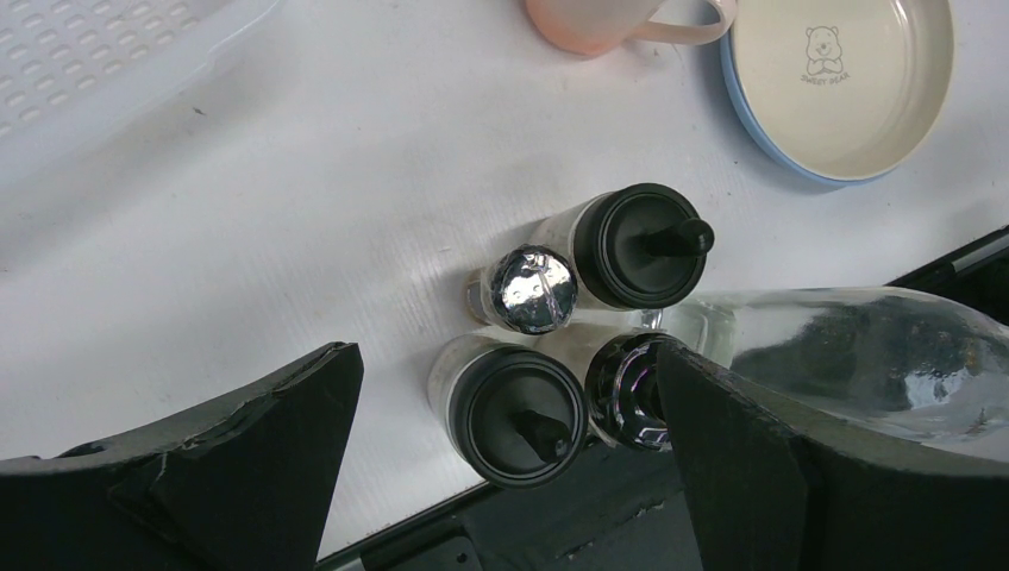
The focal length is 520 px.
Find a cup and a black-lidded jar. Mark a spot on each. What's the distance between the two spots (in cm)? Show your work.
Cup: pixel (587, 26), depth ≈ 31.6 cm
Black-lidded jar: pixel (632, 238), depth ≈ 24.1 cm
Offset in the image plane ≈ 13.8 cm
Depth offset = 31.6 − 24.1 = 7.5 cm
Total distance = √(offset in the image plane² + depth offset²) = √(13.8² + 7.5²) = 15.7 cm
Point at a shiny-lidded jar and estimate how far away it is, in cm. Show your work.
Position in the image: (607, 353)
Edge pixels: (603, 325), (603, 440)
Apparent size = 440 − 325 = 115 px
True size ≈ 6.0 cm
Distance from the camera = focal length × true size ÷ apparent size = 520 × 6.0 ÷ 115 = 27.1 cm
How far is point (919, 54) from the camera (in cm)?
41.2
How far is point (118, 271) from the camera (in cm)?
28.3
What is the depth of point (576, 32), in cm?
32.5
